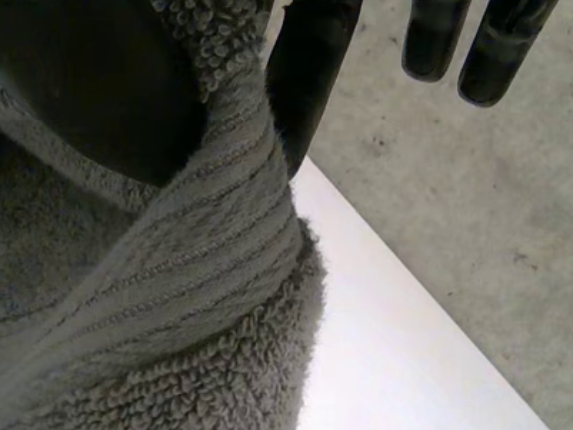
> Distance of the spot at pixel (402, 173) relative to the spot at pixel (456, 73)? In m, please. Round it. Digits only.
0.13
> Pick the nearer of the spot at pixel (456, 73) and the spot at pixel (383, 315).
spot at pixel (383, 315)
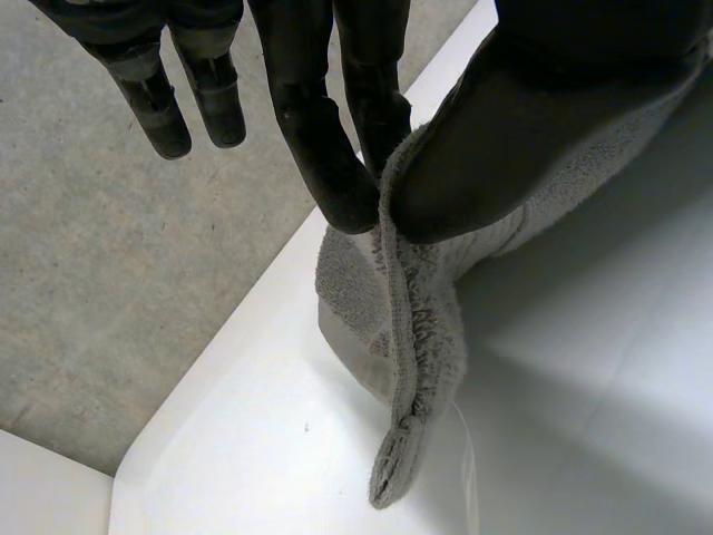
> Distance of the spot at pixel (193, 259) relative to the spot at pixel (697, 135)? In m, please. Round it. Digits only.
0.57
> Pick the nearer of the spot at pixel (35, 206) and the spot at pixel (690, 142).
spot at pixel (690, 142)
